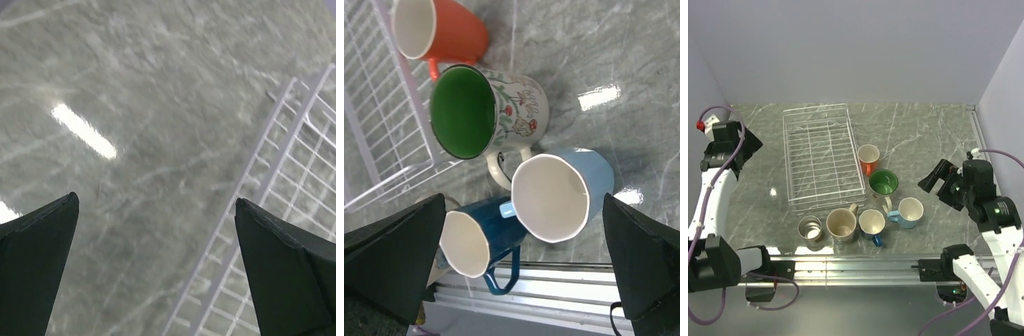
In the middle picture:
point (x=621, y=64) to the light blue cup at (x=558, y=196) straight line	6.4 inches
distance point (x=440, y=311) to point (x=512, y=45)	21.1 inches
point (x=363, y=308) observed depth	3.2 inches
depth reading for the light blue cup at (x=558, y=196)	11.7 inches
camera depth of point (x=553, y=191)	11.6 inches
depth of point (x=388, y=274)	3.8 inches
distance point (x=553, y=191) to point (x=668, y=265)	8.8 inches
